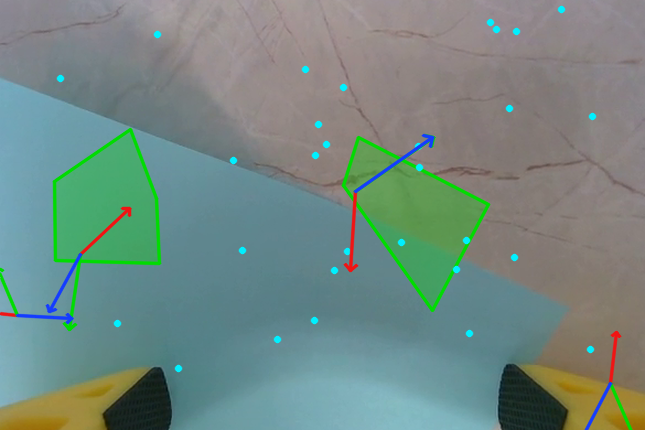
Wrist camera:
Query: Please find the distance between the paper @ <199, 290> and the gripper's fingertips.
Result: 3.6 cm, roughly.
